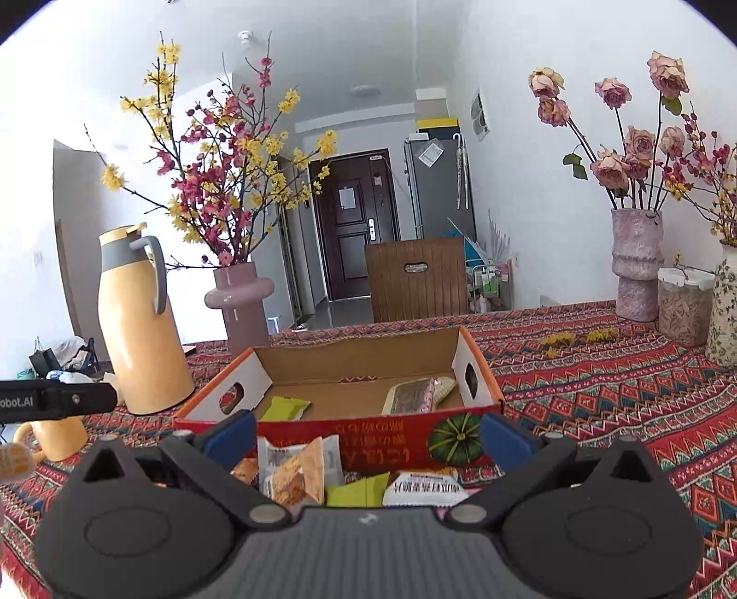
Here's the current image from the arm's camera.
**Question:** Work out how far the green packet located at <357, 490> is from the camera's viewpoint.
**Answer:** 229 millimetres.

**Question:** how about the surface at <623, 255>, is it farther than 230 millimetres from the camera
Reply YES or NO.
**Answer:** YES.

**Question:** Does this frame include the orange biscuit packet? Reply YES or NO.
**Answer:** YES.

